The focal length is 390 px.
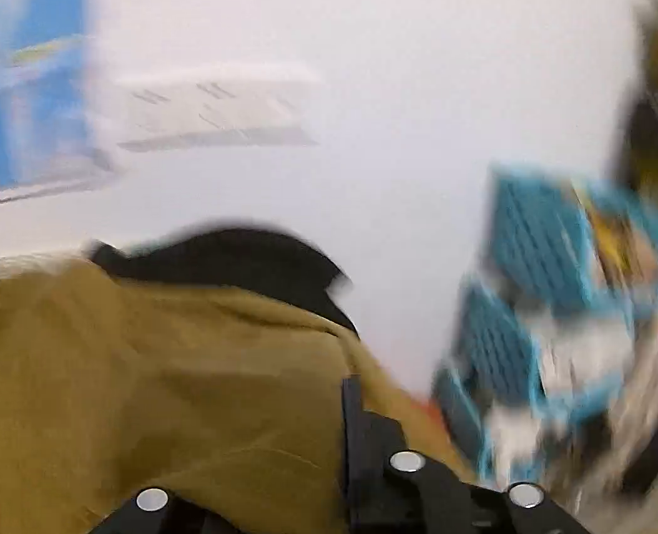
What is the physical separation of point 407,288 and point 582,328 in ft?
1.073

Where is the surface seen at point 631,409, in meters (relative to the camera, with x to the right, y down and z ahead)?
(0.623, 0.280, 0.572)

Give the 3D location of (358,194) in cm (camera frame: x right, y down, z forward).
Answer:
(4.3, -10.6, 55.9)

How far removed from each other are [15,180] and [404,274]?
62.3 centimetres

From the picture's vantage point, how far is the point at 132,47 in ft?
1.243

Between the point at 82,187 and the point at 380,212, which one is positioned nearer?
the point at 82,187

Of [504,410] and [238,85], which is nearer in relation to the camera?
[238,85]

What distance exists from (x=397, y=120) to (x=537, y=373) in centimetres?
43.8

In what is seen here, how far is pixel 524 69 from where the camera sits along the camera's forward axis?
1.797 ft

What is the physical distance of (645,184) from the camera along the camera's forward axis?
2.088ft

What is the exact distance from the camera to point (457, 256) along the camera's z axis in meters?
0.662

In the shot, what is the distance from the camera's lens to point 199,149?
18.29 inches

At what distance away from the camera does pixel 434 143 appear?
0.560 metres

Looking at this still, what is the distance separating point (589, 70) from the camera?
58.6 centimetres

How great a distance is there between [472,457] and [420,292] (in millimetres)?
349

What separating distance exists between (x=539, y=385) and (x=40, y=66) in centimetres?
85.0

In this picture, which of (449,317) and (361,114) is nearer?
(361,114)

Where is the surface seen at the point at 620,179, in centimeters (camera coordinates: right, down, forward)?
(69.5, -22.6, 71.6)

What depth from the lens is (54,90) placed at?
1.192 ft

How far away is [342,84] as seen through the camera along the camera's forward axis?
48.4cm

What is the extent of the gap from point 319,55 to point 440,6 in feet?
0.687
